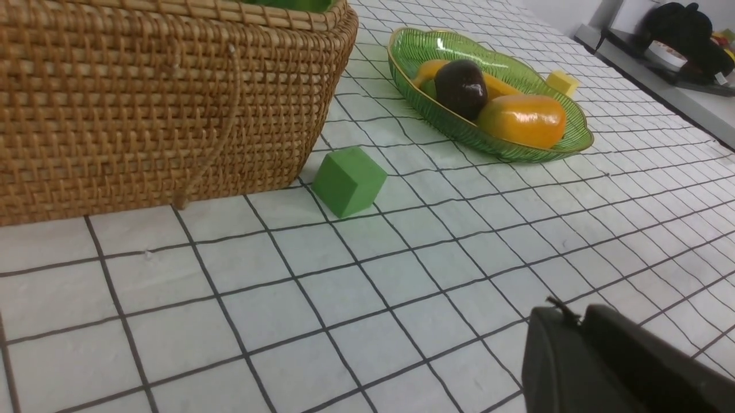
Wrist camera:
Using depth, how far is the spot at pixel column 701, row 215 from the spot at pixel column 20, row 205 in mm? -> roughly 695 mm
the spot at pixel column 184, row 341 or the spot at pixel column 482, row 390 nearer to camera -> the spot at pixel column 184, row 341
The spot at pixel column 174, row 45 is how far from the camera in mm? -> roughly 256 mm
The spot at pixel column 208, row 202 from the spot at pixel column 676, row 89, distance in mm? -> roughly 1196 mm
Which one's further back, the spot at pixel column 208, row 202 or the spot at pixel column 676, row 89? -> the spot at pixel column 676, row 89
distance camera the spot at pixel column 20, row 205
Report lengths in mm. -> roughly 270 mm
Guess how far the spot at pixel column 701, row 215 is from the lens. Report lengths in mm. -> roughly 641 mm
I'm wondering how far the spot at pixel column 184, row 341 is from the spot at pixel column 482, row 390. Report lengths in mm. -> roughly 173 mm
